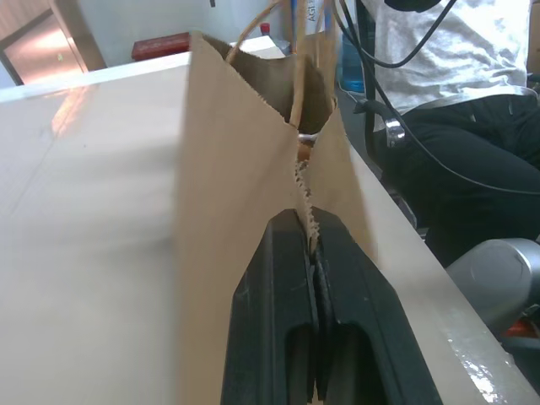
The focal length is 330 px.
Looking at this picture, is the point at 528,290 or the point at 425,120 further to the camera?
the point at 425,120

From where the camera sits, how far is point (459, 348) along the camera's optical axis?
203mm

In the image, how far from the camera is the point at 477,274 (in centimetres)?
39.2

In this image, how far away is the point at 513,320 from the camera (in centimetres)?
37.1

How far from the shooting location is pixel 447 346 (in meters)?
0.204

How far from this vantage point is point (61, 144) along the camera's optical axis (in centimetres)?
46.9

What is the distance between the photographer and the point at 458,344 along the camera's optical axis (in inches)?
8.03

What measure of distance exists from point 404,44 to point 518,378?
2.761ft

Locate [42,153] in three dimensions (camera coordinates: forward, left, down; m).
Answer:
(0.453, 0.316, -0.068)

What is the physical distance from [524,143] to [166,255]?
0.922 m

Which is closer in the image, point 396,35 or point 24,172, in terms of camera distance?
point 24,172

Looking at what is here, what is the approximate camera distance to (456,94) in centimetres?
85.7

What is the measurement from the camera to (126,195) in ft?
1.163

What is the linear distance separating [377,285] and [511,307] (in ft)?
1.295

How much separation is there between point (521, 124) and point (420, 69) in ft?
0.931

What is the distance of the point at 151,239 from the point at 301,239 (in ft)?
0.835

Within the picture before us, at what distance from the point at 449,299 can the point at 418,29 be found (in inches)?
31.71

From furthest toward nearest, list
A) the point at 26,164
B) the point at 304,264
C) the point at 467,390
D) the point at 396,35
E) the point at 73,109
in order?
the point at 396,35 > the point at 73,109 > the point at 26,164 > the point at 467,390 > the point at 304,264

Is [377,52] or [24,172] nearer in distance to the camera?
[24,172]

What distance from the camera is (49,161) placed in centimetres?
43.5

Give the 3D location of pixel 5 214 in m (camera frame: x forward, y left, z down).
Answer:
(0.357, 0.290, 0.013)

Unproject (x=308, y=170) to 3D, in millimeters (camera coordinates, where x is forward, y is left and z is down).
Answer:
(93, -10, -9)

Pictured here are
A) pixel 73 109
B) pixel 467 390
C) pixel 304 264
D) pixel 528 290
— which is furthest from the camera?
pixel 73 109
